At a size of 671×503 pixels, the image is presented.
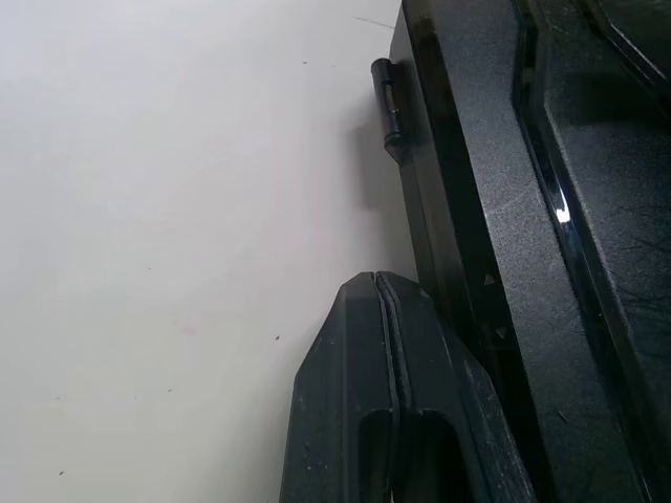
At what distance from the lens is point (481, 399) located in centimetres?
6.1

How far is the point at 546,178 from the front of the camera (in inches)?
3.13

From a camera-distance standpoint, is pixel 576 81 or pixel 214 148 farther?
pixel 214 148

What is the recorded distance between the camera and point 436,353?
6.8 centimetres

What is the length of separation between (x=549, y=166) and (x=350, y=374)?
5.6 cm

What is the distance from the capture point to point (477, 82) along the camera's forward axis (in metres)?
0.088

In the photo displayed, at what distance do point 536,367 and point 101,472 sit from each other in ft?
0.293

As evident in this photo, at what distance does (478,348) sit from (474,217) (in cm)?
2.4

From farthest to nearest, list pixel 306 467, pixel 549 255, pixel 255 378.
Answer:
pixel 255 378 → pixel 549 255 → pixel 306 467

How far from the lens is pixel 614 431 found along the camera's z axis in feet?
0.209

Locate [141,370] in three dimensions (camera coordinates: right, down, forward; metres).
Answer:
(-0.045, 0.027, 0.095)

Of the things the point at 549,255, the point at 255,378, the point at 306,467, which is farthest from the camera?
the point at 255,378

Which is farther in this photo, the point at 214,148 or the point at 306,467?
the point at 214,148

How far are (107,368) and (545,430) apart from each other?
9.1 cm

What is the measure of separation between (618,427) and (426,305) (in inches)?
1.40

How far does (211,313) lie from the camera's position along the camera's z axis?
0.101 metres

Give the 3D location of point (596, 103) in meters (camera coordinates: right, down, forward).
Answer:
(0.056, -0.032, 0.087)

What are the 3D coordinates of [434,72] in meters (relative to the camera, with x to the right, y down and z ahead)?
(0.022, -0.040, 0.090)

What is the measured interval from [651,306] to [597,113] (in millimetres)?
42

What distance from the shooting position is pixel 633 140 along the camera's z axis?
85 mm

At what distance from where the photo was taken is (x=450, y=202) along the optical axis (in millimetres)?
78

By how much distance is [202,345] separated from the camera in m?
0.098
